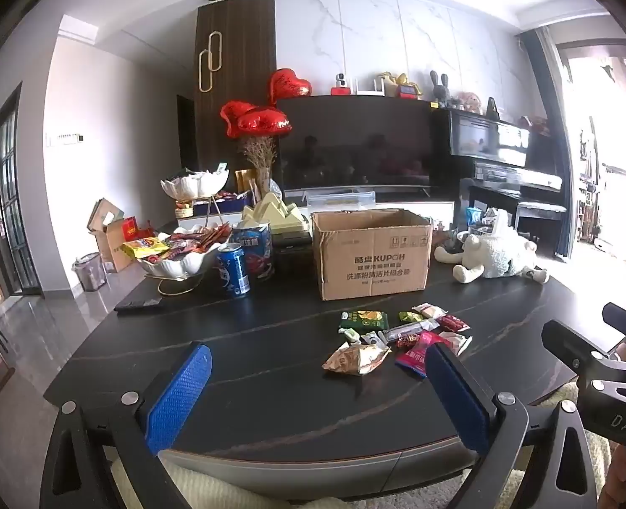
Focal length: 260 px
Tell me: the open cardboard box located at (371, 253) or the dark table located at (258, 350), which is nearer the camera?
The dark table
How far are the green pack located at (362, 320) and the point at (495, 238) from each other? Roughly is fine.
43 centimetres
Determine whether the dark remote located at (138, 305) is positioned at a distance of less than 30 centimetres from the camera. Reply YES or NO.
NO
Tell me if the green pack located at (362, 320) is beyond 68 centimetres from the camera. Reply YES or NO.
NO
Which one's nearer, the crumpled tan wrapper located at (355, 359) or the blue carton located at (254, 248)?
The crumpled tan wrapper
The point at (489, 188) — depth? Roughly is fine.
177 centimetres
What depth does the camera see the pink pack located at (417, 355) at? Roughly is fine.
33 centimetres
